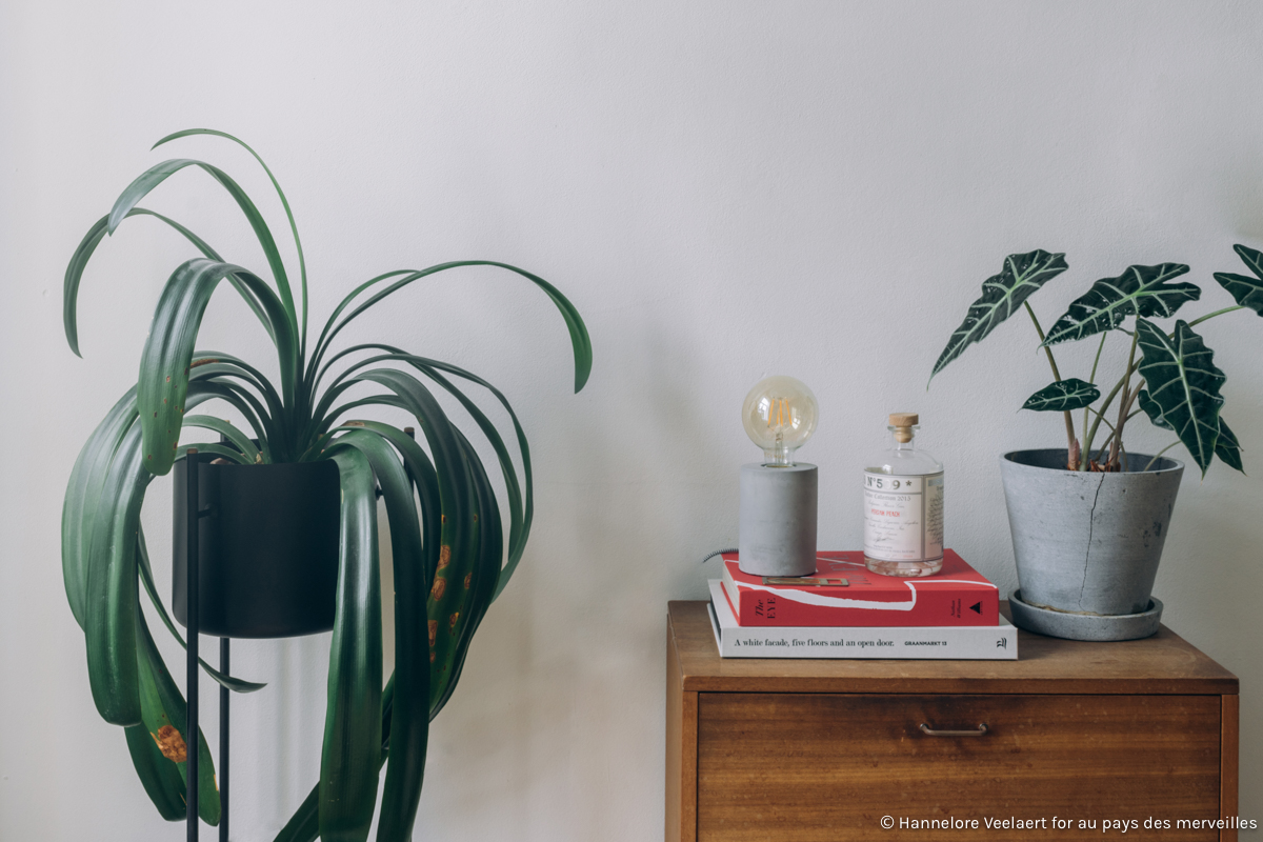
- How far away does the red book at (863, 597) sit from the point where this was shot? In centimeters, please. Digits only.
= 94.9
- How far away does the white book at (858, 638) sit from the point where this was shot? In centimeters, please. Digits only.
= 95.0
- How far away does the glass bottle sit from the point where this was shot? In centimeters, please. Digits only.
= 99.0
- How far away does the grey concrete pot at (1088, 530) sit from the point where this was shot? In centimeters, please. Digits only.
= 97.0
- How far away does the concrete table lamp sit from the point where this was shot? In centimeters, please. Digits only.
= 99.1
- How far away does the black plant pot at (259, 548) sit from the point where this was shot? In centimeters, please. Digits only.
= 88.5
